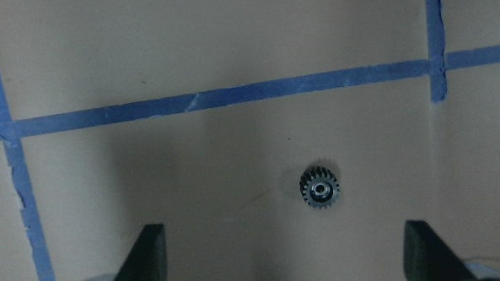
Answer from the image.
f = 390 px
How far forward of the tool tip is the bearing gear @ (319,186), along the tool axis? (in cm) 7 centimeters
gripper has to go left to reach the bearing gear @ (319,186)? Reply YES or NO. NO
